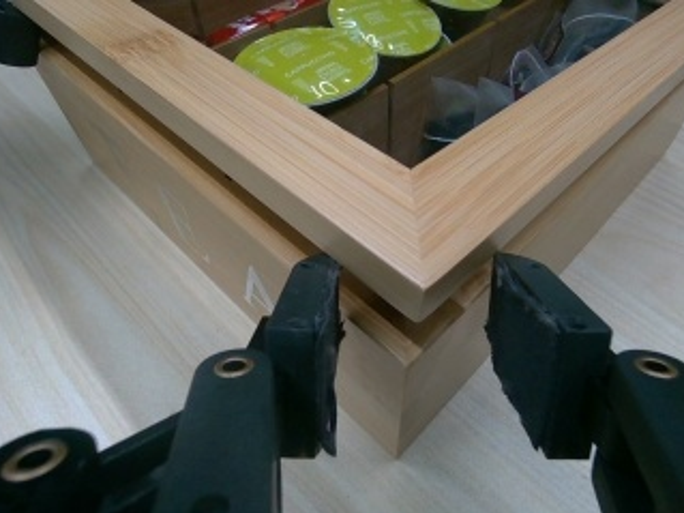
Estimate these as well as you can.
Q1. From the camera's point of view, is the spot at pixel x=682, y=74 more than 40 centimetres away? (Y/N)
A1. N

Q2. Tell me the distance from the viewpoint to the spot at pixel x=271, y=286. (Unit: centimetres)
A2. 14.5 centimetres from the camera.

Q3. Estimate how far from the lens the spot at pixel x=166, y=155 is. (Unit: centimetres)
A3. I'd say 15.4 centimetres.

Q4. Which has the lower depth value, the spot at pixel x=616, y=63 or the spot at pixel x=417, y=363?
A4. The nearer one is the spot at pixel x=417, y=363.

